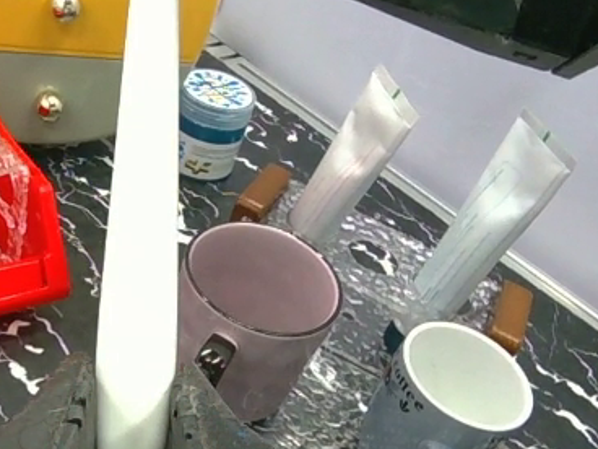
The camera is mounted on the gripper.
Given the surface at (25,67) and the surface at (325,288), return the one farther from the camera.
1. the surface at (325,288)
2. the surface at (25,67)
2. the surface at (25,67)
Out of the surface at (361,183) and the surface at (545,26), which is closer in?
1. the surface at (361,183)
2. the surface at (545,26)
2. the surface at (545,26)
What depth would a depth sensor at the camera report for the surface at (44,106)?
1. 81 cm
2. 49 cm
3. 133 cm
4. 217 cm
2. 49 cm
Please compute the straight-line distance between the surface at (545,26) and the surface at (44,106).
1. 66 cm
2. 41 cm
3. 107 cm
2. 41 cm
